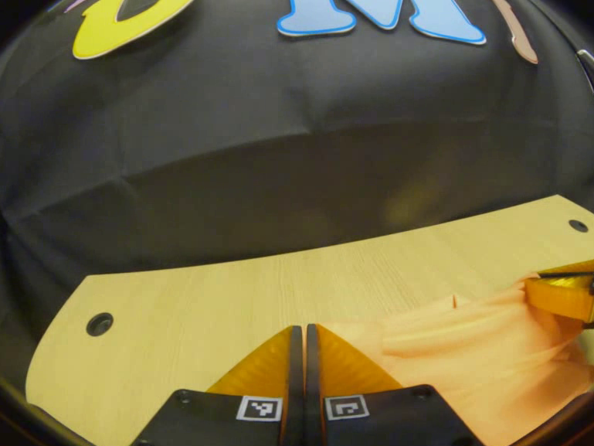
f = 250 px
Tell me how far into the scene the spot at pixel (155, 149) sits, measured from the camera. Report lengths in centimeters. About 32.0 centimeters
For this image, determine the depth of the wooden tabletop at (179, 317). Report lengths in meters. About 0.259 meters
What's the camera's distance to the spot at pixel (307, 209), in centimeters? About 36.5 centimeters
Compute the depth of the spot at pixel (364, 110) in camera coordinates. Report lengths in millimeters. About 309 millimeters
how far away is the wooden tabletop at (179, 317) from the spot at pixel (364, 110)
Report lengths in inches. About 15.6 inches
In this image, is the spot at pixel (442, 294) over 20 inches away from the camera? No
